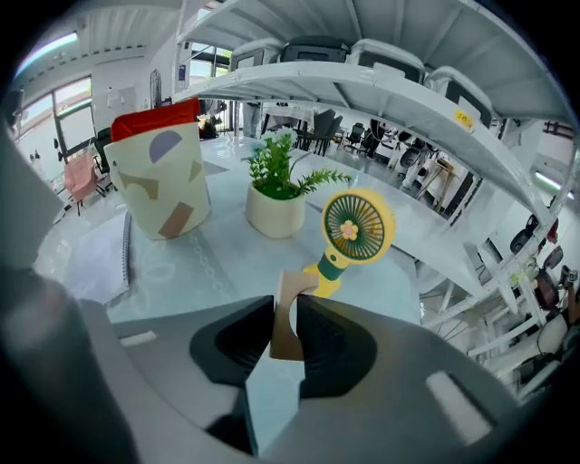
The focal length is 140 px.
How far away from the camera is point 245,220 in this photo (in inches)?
11.22

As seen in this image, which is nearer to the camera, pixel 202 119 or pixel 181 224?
pixel 181 224

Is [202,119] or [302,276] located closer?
[302,276]

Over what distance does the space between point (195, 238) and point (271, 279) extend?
163 mm

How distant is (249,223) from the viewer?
0.28 m

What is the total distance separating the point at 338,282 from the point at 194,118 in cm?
35.3

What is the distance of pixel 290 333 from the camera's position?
9.6cm

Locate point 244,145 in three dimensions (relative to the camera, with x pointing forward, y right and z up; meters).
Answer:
(0.865, -0.310, 0.595)

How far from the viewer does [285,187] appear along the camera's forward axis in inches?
10.54

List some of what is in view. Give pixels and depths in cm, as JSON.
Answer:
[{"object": "tan arch-shaped block", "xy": [285, 312], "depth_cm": 9.8}]

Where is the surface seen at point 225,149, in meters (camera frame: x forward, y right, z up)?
(0.745, -0.392, 0.495)

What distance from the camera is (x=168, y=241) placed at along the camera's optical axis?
0.693 feet

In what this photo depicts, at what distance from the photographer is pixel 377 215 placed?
10.4 cm

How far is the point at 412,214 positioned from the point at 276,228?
2.315 feet

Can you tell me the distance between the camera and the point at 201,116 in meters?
2.76

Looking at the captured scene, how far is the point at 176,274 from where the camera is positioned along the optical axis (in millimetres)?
173

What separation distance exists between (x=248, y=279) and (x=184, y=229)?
0.541ft

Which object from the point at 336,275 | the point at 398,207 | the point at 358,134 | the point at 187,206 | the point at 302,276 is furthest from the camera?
the point at 358,134
